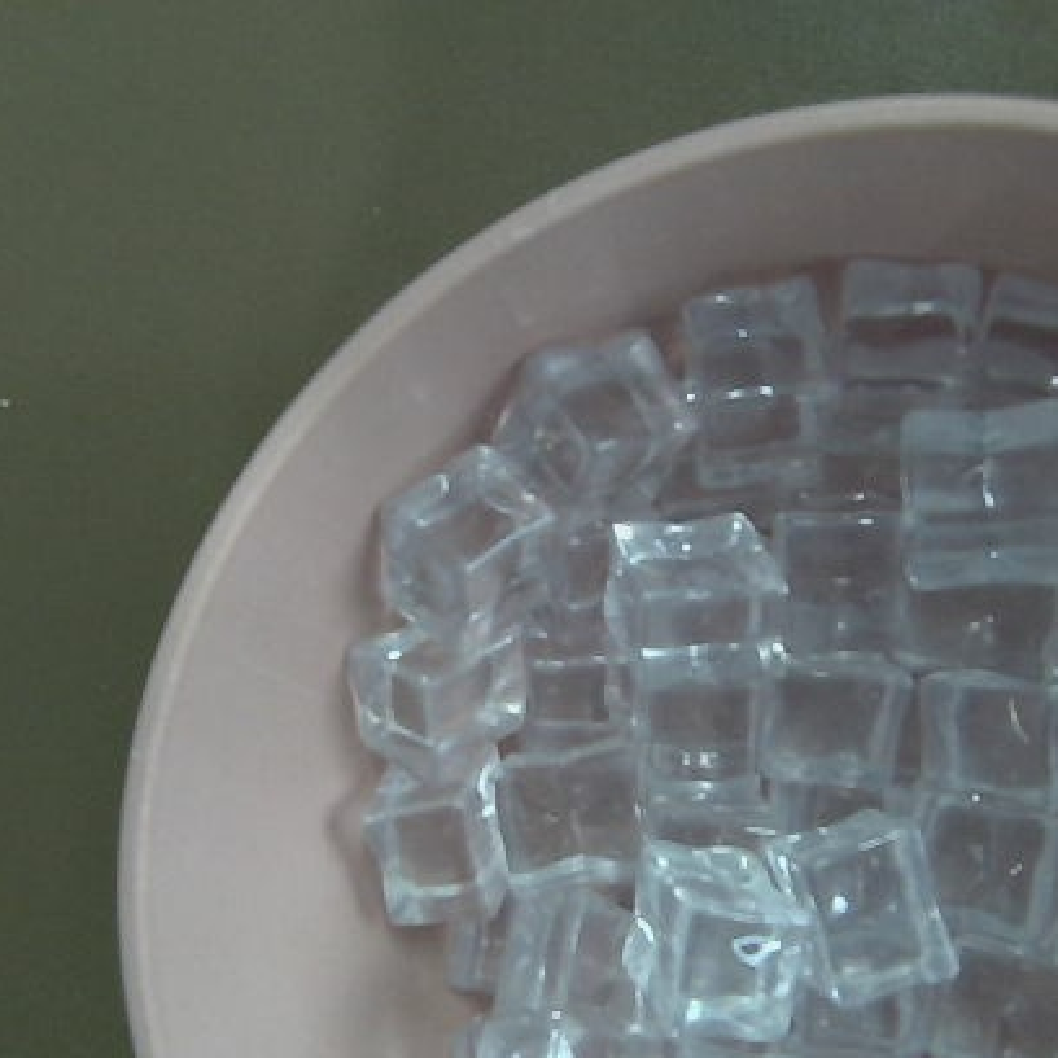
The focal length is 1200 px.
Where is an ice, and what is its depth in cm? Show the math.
Position in the image: (991, 478)
Edge pixels: (990, 410), (997, 581)
Apparent span = √((997 − 990)² + (581 − 410)²) = 171 px
Physical span ≈ 2.6 cm
Depth = focal length × physical span ÷ apparent span = 1200 × 2.6 ÷ 171 = 18.2 cm
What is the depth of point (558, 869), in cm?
20.1
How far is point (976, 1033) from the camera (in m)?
0.188
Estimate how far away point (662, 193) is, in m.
0.147
